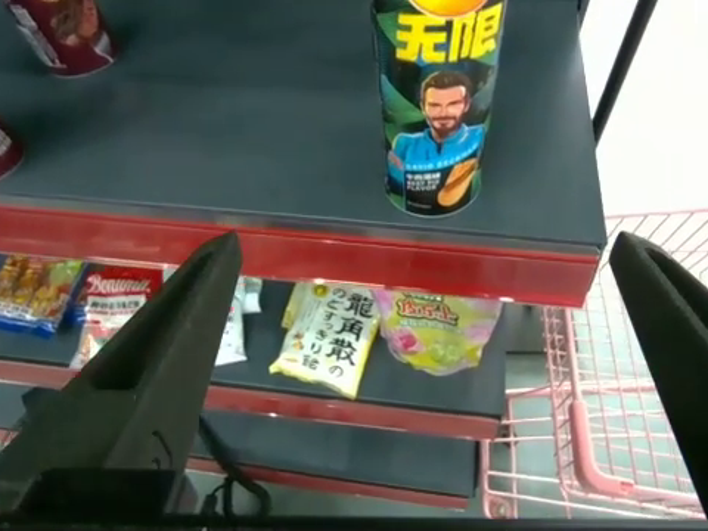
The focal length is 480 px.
From where the picture was taken, the black-green can at column 441, row 102 is about 9.2 in away.
The actual distance between the black-green can at column 441, row 102 and point column 269, row 68 is close to 9.5 in.
The distance from the camera to point column 84, row 394 comes out to 3.0 in.
The distance between the lens and point column 421, row 59 is 8.5 in.
The image puts point column 93, row 127 at a depth of 15.8 in.
Relative to the camera, point column 92, row 145 sits at a depth of 15.3 in.
Between point column 401, row 87 and point column 269, row 68, the one that comes first in depth is point column 401, row 87.
